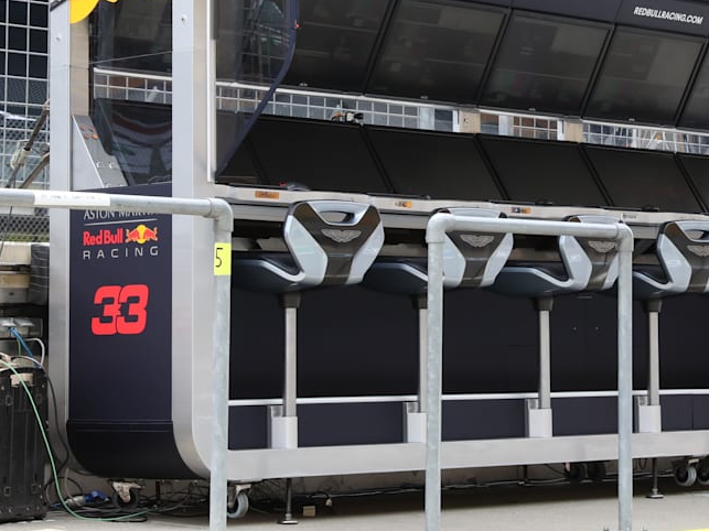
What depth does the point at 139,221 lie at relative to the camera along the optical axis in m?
7.94

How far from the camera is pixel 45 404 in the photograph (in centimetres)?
803

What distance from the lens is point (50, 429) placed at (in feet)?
26.4

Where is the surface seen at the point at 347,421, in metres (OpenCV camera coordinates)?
(-0.03, 0.72, 8.31)

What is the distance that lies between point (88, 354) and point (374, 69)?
8.36ft

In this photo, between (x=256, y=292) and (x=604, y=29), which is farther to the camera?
(x=604, y=29)

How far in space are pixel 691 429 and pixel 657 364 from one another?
482 millimetres

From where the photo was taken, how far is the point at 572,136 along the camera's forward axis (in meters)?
10.7

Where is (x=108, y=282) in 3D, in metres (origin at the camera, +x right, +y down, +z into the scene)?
(-1.09, 0.07, 8.07)

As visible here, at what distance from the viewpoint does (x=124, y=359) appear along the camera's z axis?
313 inches

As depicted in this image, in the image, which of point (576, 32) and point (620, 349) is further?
point (576, 32)

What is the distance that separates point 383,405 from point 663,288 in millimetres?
1688

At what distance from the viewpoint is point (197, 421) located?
7564 mm

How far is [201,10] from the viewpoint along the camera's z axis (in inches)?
305

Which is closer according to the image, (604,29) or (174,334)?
(174,334)

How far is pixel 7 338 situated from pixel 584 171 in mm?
3758

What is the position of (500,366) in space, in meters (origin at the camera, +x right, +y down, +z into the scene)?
(0.77, 0.53, 9.47)

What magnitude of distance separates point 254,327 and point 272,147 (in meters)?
1.10

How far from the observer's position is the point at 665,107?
36.7 ft

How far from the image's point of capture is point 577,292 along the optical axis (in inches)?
338

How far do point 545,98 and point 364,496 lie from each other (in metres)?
2.84
